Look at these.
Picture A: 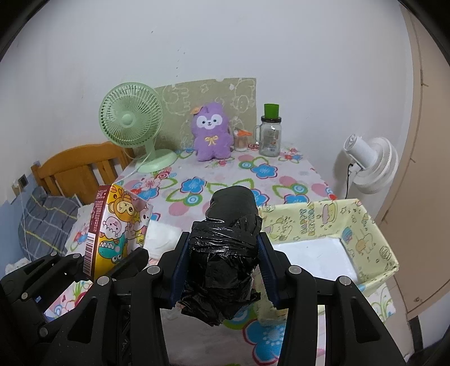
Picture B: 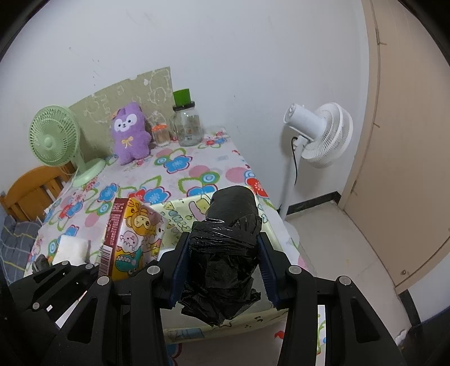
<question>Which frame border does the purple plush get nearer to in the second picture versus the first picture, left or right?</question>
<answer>Left.</answer>
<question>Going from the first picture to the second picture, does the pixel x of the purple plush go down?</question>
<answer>Yes.</answer>
